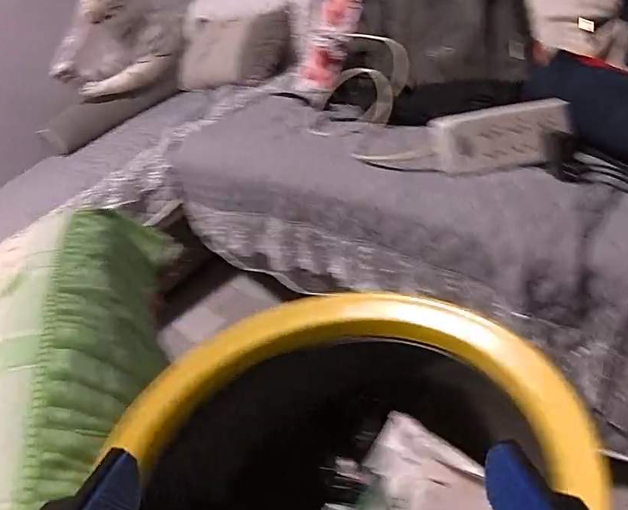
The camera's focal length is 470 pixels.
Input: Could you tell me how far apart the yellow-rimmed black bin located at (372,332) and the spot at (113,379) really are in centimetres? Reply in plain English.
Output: roughly 22.2 centimetres
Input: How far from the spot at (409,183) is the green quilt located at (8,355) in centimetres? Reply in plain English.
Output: I get 51.8 centimetres.
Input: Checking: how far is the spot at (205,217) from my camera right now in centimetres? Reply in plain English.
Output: Around 108.8 centimetres.
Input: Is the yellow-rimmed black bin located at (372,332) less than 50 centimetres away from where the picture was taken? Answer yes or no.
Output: Yes
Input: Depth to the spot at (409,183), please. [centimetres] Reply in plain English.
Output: Depth: 62.4 centimetres.
